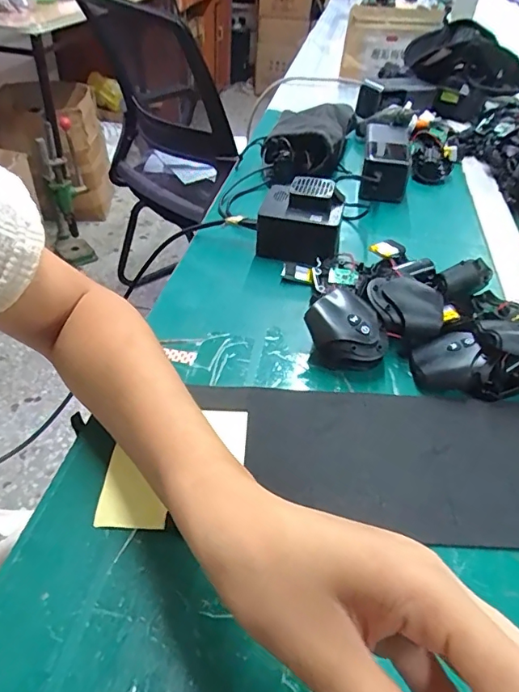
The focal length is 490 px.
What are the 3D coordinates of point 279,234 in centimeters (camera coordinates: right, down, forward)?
(1.9, -10.7, 46.8)

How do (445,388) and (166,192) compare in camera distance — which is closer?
(445,388)

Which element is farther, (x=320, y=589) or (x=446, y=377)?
(x=446, y=377)

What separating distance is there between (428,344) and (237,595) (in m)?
0.256

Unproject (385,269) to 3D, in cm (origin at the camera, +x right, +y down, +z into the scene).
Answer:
(10.5, -6.4, 41.0)

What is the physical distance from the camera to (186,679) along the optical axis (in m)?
0.219

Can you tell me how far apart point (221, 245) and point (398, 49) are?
68.7 cm

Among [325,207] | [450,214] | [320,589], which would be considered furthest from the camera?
[450,214]

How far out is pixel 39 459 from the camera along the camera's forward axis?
1121mm

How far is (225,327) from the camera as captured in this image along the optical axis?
1.304 ft

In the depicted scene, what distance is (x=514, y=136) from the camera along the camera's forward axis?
0.634 m

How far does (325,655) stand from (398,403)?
8.57 inches

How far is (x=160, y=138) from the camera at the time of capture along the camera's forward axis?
1.219 metres

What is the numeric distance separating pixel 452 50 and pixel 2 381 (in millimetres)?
1228

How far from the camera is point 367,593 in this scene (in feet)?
0.480

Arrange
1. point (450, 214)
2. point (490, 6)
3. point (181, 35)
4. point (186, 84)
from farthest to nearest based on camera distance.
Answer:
point (186, 84) → point (490, 6) → point (181, 35) → point (450, 214)

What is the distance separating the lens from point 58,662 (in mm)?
221

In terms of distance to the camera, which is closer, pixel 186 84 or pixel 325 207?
pixel 325 207

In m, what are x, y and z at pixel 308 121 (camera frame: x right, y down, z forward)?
(0.062, -0.283, 0.620)

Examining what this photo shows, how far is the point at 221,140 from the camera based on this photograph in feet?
3.562

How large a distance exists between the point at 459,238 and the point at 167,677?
46.3cm

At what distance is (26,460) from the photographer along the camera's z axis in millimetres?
1115

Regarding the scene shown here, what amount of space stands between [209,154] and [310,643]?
3.709 feet
